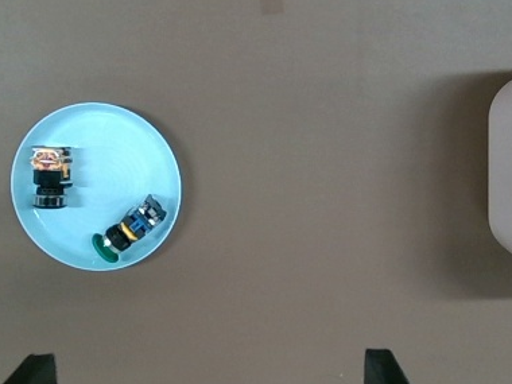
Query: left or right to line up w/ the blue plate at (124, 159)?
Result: left
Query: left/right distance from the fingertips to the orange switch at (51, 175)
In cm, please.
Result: 19.8 to the left
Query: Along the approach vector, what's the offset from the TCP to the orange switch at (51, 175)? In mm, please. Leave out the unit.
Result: 393
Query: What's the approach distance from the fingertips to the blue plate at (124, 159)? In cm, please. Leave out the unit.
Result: 41.5
